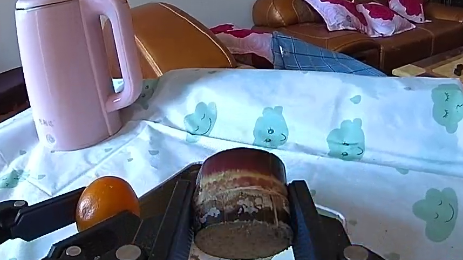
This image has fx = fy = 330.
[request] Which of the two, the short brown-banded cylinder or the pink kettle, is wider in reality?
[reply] The pink kettle
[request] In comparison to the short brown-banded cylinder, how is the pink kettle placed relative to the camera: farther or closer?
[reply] Farther
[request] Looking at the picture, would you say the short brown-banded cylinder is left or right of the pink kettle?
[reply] Right
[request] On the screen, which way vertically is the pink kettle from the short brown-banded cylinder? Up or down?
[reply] Up
